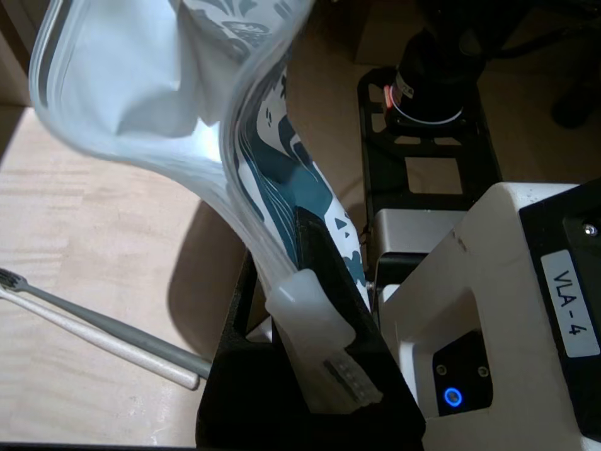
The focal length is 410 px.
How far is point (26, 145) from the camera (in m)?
0.357
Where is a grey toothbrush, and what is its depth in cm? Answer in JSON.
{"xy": [9, 279], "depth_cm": 29.0}
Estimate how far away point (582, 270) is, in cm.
15.4
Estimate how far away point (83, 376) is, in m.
0.269
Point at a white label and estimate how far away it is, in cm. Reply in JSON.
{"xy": [578, 332], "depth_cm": 14.9}
